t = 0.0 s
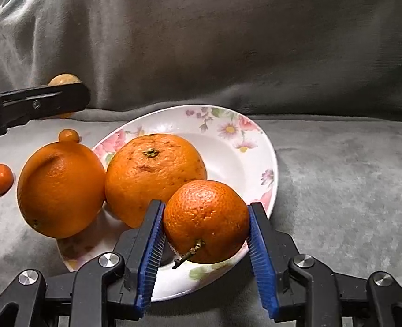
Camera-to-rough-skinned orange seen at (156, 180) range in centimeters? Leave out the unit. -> 16.3
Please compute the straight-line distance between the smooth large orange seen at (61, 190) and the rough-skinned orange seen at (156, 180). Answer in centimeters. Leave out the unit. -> 6.1
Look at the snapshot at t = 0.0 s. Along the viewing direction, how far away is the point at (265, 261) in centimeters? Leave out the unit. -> 8.2
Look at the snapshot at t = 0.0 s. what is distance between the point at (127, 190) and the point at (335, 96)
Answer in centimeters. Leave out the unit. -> 19.8
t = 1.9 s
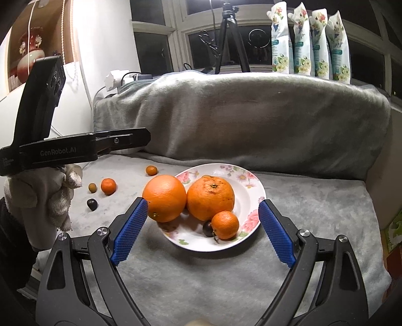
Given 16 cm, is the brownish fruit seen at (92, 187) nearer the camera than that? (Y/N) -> N
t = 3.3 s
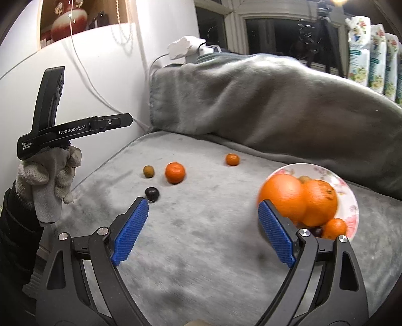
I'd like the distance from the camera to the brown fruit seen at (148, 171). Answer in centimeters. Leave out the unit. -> 31.5
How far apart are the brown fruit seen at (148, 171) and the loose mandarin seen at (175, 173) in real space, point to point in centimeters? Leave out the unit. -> 6.9
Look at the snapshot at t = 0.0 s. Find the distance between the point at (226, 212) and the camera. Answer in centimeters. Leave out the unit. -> 10.4
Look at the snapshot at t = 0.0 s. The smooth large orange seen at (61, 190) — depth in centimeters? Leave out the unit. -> 15.2
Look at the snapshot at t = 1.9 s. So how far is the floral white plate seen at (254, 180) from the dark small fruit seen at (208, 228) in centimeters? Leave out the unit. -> 11.3
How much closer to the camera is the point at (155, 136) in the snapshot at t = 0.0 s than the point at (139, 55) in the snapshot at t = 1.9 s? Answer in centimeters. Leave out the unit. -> 50.7
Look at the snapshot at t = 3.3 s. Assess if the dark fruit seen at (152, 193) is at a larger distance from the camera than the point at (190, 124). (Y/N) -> N
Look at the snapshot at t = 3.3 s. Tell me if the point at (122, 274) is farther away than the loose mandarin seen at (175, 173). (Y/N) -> N
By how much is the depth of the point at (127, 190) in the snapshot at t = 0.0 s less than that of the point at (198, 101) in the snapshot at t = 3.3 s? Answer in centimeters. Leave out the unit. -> 18.9
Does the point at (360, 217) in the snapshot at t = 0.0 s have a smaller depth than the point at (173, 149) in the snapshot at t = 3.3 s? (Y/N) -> Y
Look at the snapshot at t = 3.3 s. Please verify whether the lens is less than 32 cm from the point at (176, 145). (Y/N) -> N
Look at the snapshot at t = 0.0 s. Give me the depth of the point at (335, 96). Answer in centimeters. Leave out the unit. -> 22.6
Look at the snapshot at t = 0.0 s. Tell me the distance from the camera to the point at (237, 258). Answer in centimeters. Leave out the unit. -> 13.9
